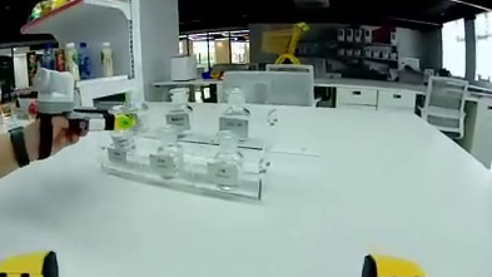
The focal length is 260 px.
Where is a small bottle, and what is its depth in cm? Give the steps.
Position in the image: (225, 168)
Opposite edges: (220, 187), (232, 133)
Size in pixels = sqrt((232 - 220)^2 + (187 - 133)^2) = 55 px
Actual size: about 8.8 cm
Distance from the camera = focal length * actual size / size in pixels = 260 * 8.8 / 55 = 41.6 cm
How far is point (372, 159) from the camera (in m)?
0.51
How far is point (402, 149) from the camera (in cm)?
54.5
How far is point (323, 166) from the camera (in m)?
0.50
